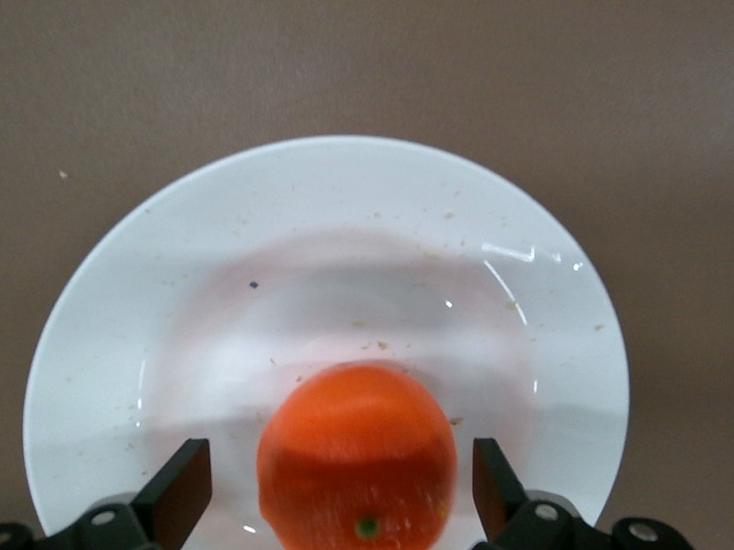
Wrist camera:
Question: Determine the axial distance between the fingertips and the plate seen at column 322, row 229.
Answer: About 0.010 m.

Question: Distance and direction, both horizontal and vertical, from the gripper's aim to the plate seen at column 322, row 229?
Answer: About 0.008 m left and 0.080 m up.

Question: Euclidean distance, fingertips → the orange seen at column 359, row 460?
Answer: 0.027 m away.

